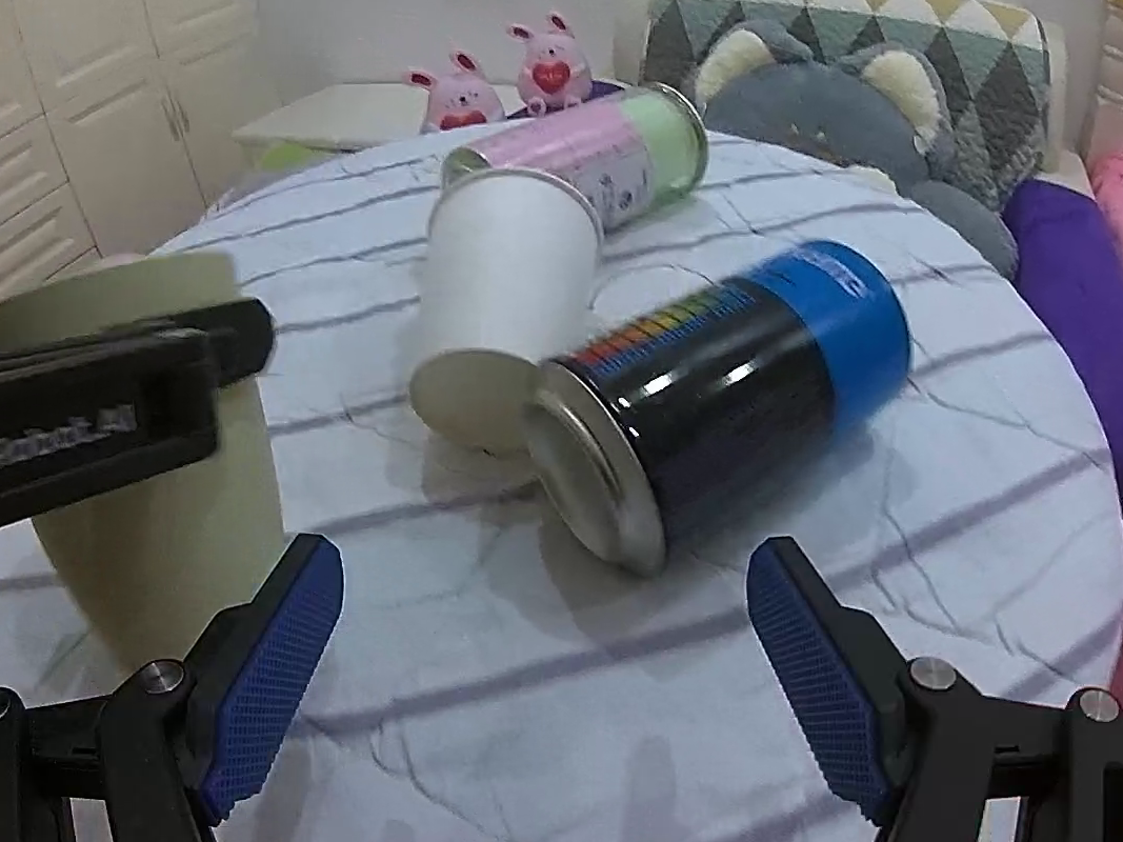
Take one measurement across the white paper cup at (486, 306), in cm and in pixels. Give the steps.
Physical size ≈ 5.5 cm
Opposite edges: (421, 296), (584, 322)
Size in pixels = √((584 - 421)² + (322 - 296)²) = 165 px
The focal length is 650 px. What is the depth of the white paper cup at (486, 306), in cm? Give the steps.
Distance from the camera = focal length × physical size / size in pixels = 650 × 5.5 / 165 = 21.7 cm
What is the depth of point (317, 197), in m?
0.410
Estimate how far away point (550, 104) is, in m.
0.891
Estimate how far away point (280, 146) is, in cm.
132.5
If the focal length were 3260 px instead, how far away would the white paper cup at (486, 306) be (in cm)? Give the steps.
Distance from the camera = focal length × physical size / size in pixels = 3260 × 5.5 / 165 = 108.7 cm
